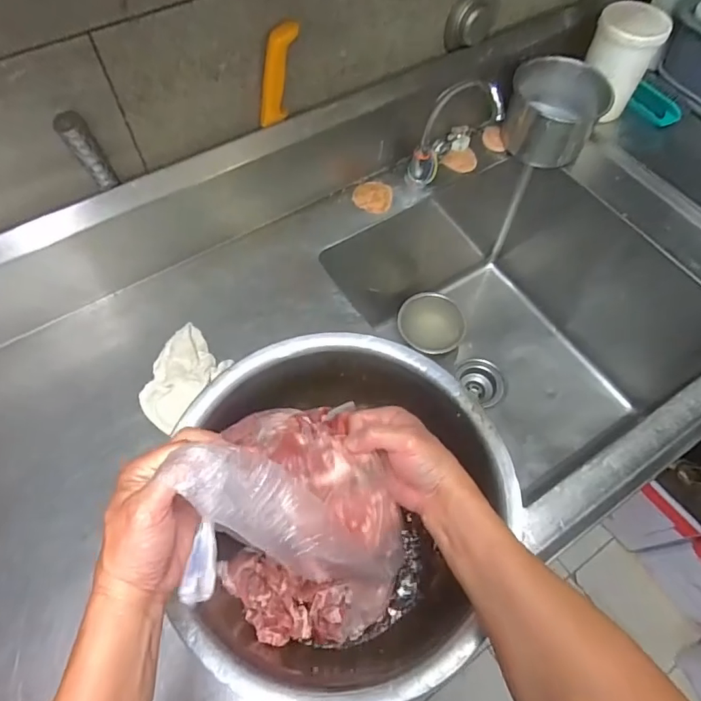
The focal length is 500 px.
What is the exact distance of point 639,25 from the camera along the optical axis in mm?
865

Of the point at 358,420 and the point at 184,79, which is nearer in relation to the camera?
the point at 358,420

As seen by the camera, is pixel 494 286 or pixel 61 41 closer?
pixel 61 41

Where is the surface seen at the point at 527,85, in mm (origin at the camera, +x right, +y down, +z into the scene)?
(336, -504, 951)

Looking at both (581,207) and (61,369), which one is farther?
(581,207)

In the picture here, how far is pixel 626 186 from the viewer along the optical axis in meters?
0.955

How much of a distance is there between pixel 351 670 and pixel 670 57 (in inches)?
48.21

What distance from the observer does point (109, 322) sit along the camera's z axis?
0.771m

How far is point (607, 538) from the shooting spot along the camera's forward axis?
141.3 cm

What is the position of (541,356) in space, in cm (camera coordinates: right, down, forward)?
(45.6, 1.3, 119.2)

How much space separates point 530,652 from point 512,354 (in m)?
0.902

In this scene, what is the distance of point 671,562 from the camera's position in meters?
1.272

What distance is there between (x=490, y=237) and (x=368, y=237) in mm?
323

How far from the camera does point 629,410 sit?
3.602ft

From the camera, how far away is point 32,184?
63.2cm

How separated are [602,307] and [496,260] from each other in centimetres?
27.8

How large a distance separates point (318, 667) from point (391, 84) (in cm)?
84.1

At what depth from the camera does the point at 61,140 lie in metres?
0.607

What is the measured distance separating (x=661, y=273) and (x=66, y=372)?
103.8 centimetres

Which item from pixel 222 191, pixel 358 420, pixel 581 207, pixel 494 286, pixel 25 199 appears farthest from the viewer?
pixel 494 286

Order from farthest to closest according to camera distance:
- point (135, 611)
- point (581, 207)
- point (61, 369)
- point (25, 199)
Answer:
point (581, 207) > point (61, 369) > point (25, 199) > point (135, 611)

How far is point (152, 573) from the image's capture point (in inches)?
13.81

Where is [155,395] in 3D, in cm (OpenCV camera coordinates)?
(-27.5, 6.4, 70.6)
